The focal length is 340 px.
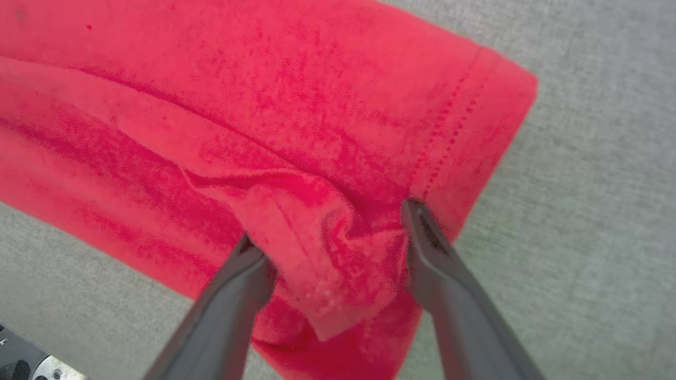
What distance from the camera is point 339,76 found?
111 mm

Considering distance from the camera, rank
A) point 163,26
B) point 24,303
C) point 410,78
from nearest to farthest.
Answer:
point 410,78 < point 163,26 < point 24,303

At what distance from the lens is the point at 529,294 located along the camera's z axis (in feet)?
0.353

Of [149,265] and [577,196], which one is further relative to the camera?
[149,265]

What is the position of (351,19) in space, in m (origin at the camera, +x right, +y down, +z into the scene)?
(0.004, -0.057, 0.110)

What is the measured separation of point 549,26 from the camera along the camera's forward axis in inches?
4.30

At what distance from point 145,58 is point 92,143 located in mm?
39

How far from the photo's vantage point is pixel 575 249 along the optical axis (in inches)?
4.17

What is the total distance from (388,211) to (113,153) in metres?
0.107

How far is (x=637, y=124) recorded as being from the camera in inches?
4.11

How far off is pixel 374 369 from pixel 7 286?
0.167 metres

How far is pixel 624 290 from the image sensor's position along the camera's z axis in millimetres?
104

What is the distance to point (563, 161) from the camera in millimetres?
107

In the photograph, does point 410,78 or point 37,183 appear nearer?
point 410,78

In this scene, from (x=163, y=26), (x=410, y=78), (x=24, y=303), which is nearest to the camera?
(x=410, y=78)

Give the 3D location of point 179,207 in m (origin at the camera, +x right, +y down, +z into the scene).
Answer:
(-0.058, 0.006, 0.122)

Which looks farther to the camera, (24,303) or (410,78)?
(24,303)

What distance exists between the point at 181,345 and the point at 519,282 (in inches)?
3.94

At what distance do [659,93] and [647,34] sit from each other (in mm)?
21

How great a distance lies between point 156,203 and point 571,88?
151 mm

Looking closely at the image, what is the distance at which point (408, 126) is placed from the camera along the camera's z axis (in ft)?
0.344

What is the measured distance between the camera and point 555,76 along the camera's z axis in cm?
10.8

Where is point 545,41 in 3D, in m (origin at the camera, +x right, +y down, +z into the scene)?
(0.069, -0.050, 0.109)
